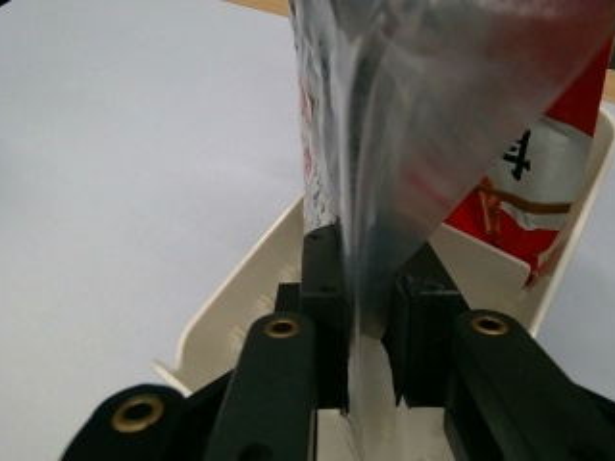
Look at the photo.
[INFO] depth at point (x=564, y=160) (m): 0.159
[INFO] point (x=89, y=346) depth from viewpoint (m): 0.275
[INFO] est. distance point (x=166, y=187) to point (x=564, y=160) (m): 0.285
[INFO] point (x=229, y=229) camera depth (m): 0.314
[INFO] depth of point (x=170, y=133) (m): 0.382
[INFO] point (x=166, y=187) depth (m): 0.346
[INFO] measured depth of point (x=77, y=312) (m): 0.290
